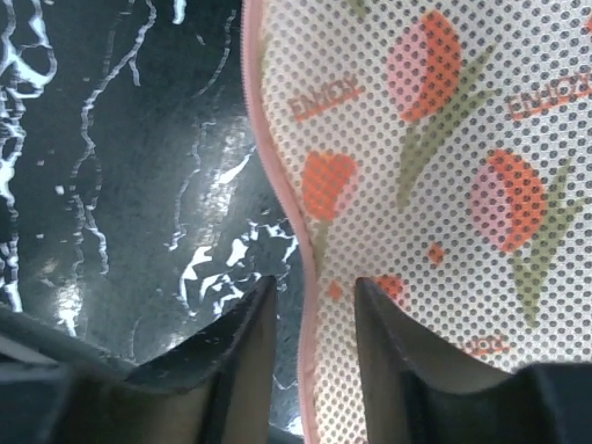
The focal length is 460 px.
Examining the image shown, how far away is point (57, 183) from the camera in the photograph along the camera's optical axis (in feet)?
0.744

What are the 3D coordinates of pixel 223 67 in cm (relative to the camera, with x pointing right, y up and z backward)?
(-3.0, 6.4, -19.1)

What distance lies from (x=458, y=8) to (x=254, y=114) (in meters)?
0.067

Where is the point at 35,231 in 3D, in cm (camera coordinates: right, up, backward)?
(-13.4, -0.5, -23.8)

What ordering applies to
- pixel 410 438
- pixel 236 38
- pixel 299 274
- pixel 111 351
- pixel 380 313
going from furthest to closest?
pixel 111 351
pixel 299 274
pixel 236 38
pixel 380 313
pixel 410 438

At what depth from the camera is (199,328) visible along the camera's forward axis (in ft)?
0.767

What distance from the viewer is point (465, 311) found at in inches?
5.64

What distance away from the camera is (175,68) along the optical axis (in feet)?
0.643

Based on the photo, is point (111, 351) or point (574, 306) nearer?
point (574, 306)

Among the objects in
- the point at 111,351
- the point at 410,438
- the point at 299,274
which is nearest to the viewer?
the point at 410,438

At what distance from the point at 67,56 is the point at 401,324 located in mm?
189

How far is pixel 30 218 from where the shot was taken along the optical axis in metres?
0.237

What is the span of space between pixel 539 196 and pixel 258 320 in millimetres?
88

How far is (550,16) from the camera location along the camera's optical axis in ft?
0.387

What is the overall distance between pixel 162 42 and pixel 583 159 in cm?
16.4

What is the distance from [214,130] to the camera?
0.657ft

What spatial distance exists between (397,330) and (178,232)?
0.484 ft

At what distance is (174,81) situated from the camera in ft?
0.649

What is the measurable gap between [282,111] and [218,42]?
68 mm

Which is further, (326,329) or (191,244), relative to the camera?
(191,244)

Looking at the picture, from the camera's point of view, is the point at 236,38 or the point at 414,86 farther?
the point at 236,38

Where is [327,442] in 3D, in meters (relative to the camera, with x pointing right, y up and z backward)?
(0.012, -0.082, -0.166)

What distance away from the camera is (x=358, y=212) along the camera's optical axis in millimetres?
144
